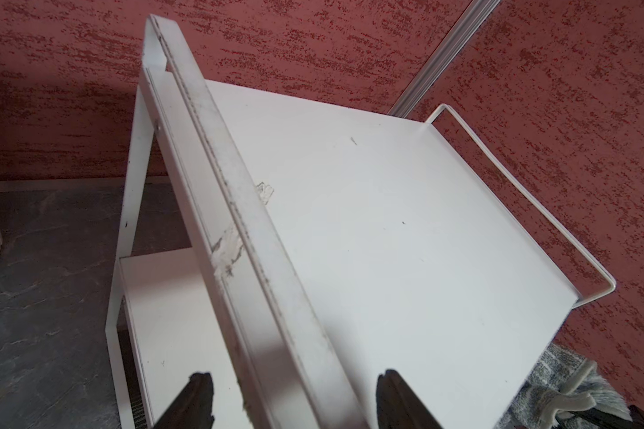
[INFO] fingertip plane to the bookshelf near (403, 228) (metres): 0.086
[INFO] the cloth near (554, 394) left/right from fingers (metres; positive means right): 0.257
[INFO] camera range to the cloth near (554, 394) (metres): 0.295
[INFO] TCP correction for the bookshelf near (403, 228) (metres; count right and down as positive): (0.062, -0.006)
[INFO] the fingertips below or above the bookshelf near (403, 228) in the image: below
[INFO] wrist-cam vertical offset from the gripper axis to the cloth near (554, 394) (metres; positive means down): 0.192
